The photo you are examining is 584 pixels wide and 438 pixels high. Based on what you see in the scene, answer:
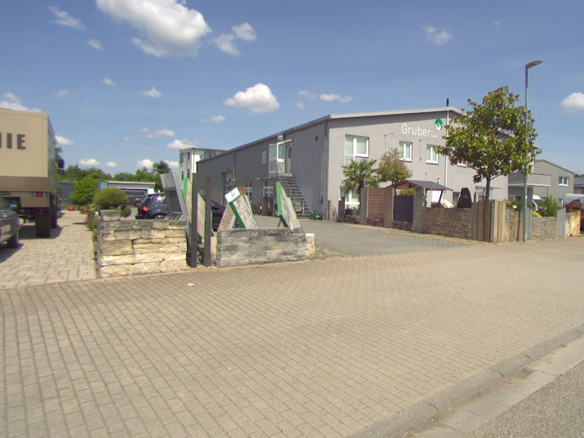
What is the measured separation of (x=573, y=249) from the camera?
12862 mm

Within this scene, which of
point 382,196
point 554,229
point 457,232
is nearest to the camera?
point 457,232

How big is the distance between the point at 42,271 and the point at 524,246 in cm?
1300

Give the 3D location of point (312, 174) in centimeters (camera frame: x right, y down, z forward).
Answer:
(132, -278, 2677)

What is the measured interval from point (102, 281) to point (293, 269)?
3236 millimetres

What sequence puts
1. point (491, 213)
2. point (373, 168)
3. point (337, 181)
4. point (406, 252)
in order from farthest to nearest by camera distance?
point (337, 181), point (373, 168), point (491, 213), point (406, 252)

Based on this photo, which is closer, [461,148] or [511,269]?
[511,269]

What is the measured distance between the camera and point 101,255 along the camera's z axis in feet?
22.4

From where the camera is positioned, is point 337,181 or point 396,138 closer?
point 337,181

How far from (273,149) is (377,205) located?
11243 mm

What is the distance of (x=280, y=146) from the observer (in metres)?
30.5

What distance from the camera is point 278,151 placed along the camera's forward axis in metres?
28.8

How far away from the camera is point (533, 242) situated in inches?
558

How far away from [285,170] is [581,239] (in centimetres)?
1956

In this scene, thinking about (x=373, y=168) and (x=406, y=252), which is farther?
(x=373, y=168)

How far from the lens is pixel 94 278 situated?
266 inches

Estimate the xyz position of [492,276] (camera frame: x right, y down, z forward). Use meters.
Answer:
(4.01, 1.10, 7.99)

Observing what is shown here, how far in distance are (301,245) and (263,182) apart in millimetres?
26223

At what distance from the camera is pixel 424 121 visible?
27.7 meters

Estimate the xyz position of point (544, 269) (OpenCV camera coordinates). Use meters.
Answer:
(5.68, 1.10, 8.93)

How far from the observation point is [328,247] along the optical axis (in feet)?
36.9

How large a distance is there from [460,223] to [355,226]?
5.36m

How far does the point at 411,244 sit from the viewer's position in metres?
12.8
